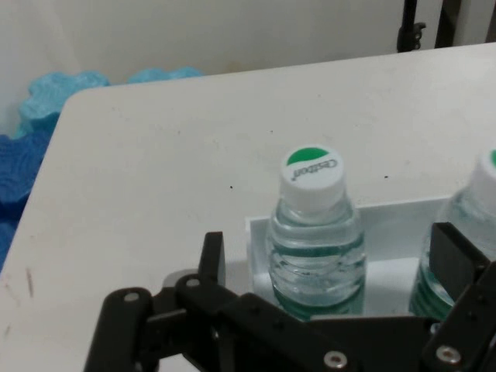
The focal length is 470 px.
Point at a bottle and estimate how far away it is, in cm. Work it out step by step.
Pixel: (315, 247)
Edge pixels: (267, 236), (361, 227)
Span in the image = √((361 - 267)² + (236 - 227)²) = 94 px
Physical span ≈ 5.1 cm
Depth = focal length · physical span / span in the image = 470 · 5.1 / 94 = 25.5 cm
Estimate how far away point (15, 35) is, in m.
0.81
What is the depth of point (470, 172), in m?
0.45
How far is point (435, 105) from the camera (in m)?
0.52
